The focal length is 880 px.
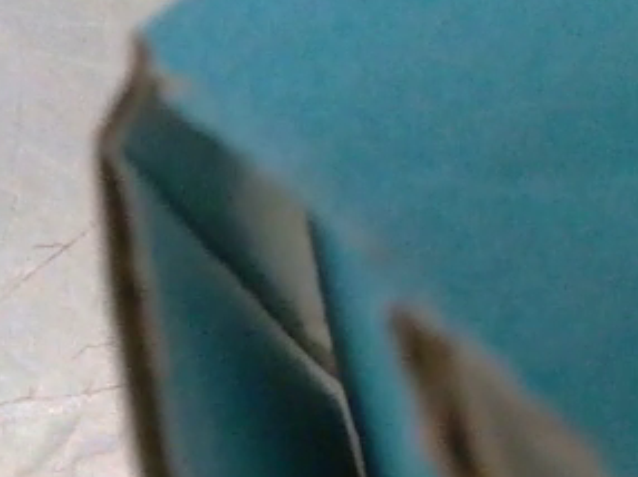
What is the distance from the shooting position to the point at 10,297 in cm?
22.8

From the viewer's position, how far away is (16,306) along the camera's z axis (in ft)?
0.752

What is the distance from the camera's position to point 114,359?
9.62 inches

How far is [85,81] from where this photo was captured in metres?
0.232

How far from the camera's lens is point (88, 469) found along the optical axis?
24.4 cm

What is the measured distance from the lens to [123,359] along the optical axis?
0.801ft
